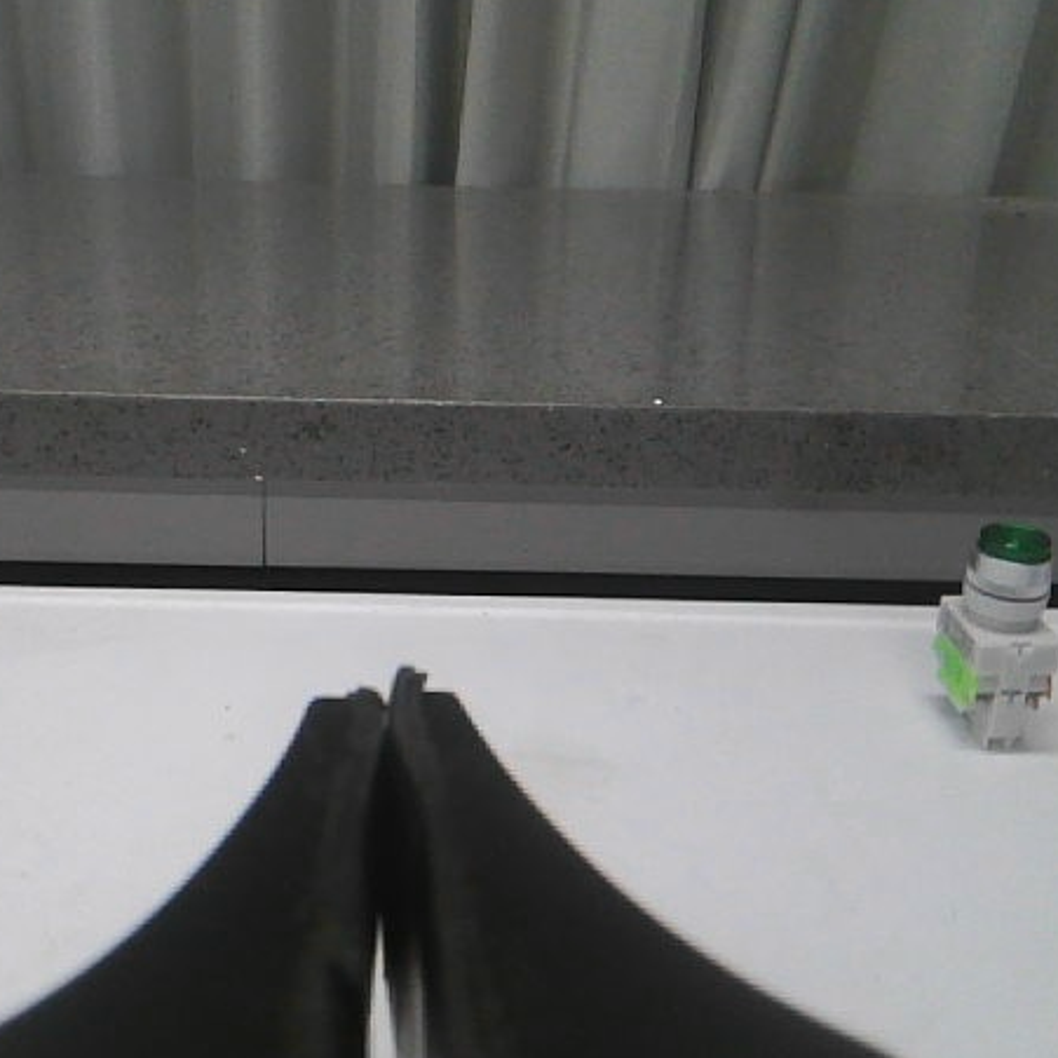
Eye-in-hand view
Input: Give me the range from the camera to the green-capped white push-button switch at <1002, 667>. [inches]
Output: It's 16.6 in away.
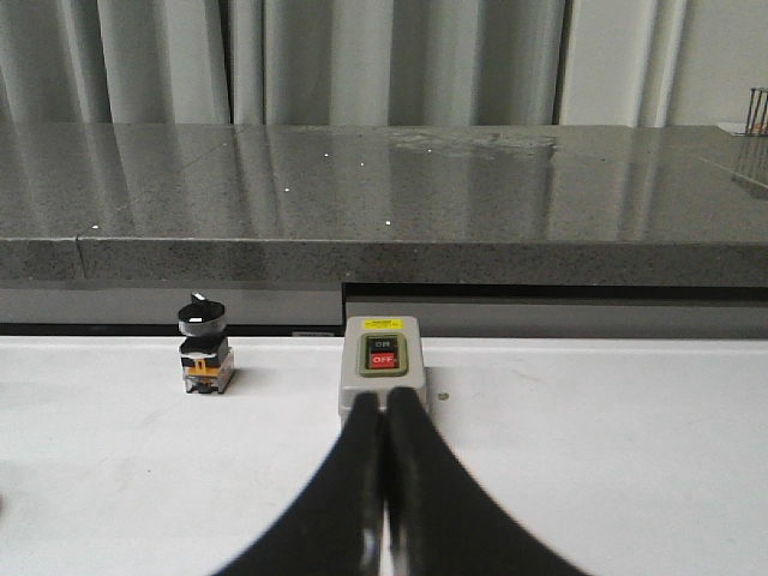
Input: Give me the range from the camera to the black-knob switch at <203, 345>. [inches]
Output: It's 16.7 in away.
